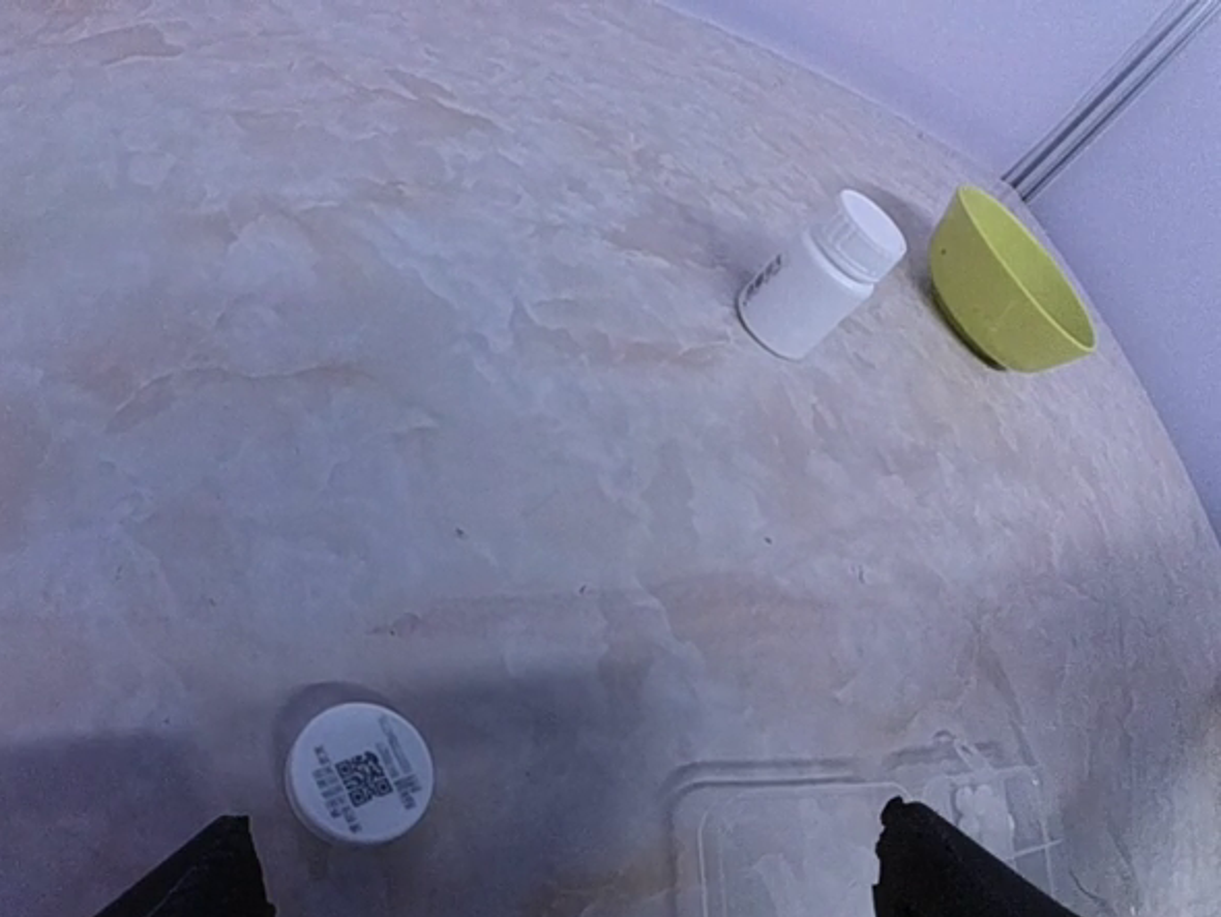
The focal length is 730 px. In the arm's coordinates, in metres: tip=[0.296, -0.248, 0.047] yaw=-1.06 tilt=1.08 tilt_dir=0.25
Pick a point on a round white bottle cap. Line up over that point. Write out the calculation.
Round white bottle cap: at (359, 777)
Spot straight below the gripper: (476, 873)
Error right in the picture ≈ -0.025 m
Error up in the picture ≈ 0.015 m
Picture right, in the arm's axes = (cos(yaw), sin(yaw)) = (cos(-1.06), sin(-1.06)) = (0.489, -0.872)
Picture up, in the arm's axes = (-sin(yaw), cos(yaw)) = (0.872, 0.489)
Move = error right × picture right + error up × picture up = -0.025 × (0.489, -0.872) + 0.015 × (0.872, 0.489) = (0.001, 0.029) m
Goal = tip + move = (0.296, -0.248) + (0.001, 0.029) = (0.297, -0.219) m
Distance to move = √(0.001² + 0.029²) = 0.029 m
Lined up before moving (within 0.02 m)? 0.029 ≥ 0.02, so no
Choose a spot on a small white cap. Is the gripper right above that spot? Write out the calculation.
Small white cap: at (859, 239)
Spot straight below the gripper: (476, 873)
Error right in the picture ≈ 0.095 m
Error up in the picture ≈ 0.168 m
Picture right, in the arm's axes = (cos(yaw), sin(yaw)) = (cos(-1.06), sin(-1.06)) = (0.489, -0.872)
Picture up, in the arm's axes = (-sin(yaw), cos(yaw)) = (0.872, 0.489)
Move = error right × picture right + error up × picture up = 0.095 × (0.489, -0.872) + 0.168 × (0.872, 0.489) = (0.193, -0.001) m
Goal = tip + move = (0.296, -0.248) + (0.193, -0.001) = (0.489, -0.249) m
Distance to move = √(0.193² + (-0.001)²) = 0.193 m
Lined up (within 0.02 m)? 0.193 ≥ 0.02, so no
